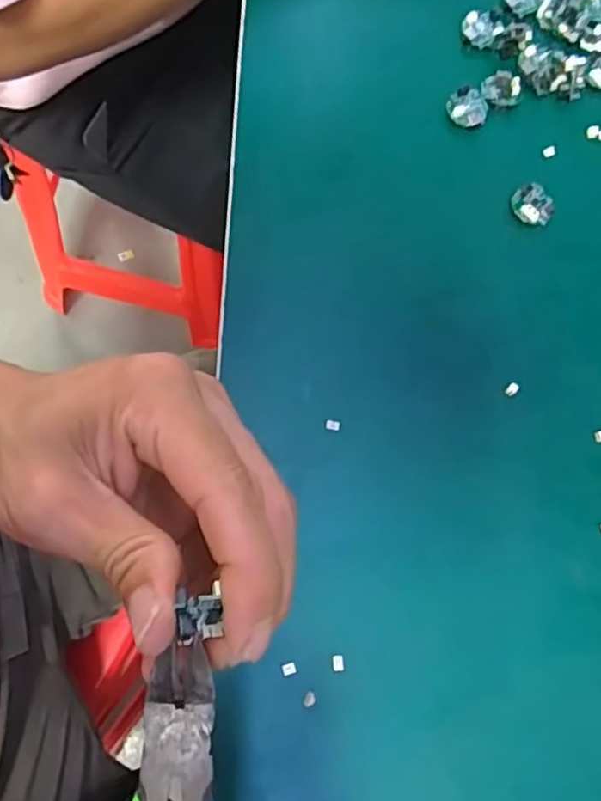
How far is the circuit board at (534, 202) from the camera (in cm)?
37.8
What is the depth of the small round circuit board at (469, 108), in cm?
39.4
